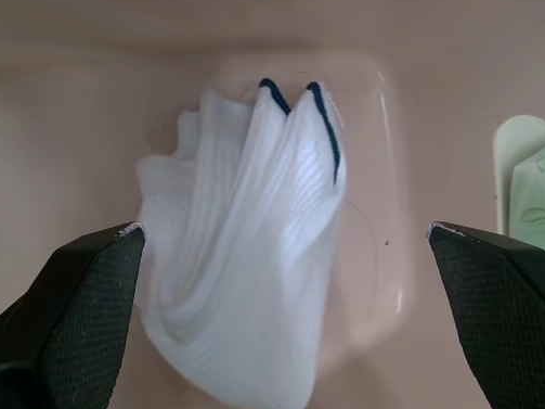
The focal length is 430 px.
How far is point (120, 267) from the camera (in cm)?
8.5
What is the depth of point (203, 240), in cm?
12.0
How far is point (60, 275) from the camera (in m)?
0.069
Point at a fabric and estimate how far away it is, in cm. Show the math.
Location: (238, 217)
Edges: (207, 391), (252, 108)
Size in the image = √((252 − 207)² + (391 − 108)²) = 287 px
Physical size ≈ 8.7 cm
Distance from the camera = focal length × physical size / size in the image = 430 × 8.7 / 287 = 13.0 cm
